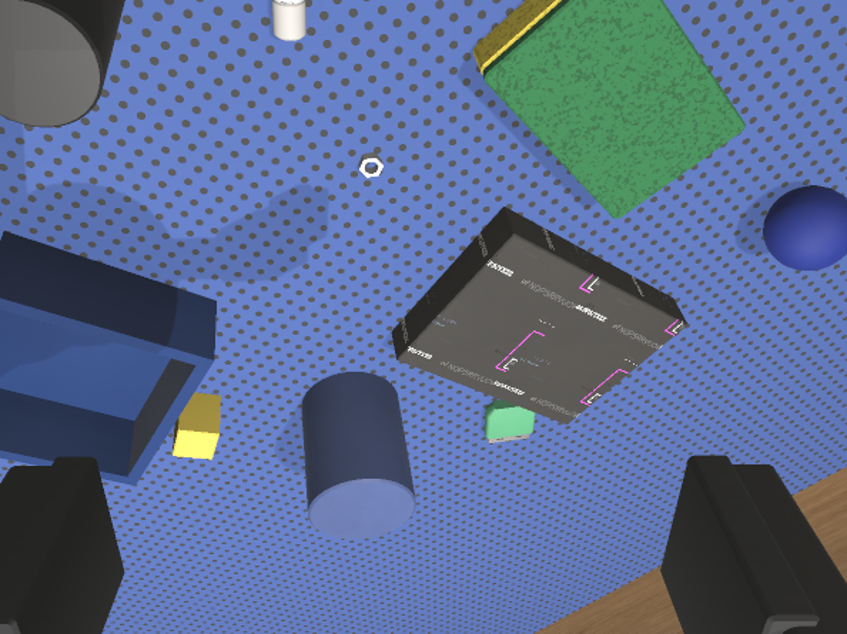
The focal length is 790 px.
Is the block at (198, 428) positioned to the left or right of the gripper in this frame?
left
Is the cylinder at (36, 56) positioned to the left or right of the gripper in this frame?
left
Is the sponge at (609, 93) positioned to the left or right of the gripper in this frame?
right
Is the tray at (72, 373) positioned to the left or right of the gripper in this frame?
left
